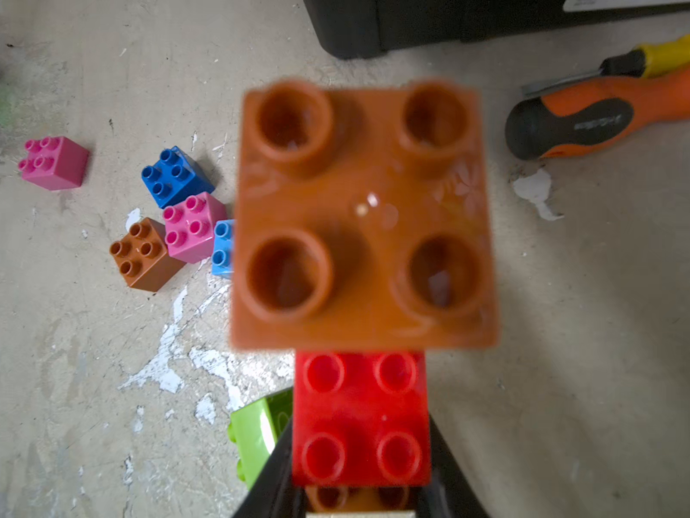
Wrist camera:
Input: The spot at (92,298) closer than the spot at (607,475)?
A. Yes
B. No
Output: B. No
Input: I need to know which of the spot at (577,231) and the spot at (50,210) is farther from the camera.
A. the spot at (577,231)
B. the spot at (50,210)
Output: B. the spot at (50,210)
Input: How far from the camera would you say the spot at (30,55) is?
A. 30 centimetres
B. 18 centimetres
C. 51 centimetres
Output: A. 30 centimetres
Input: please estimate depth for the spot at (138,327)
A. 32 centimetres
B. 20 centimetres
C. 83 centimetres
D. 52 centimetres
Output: B. 20 centimetres
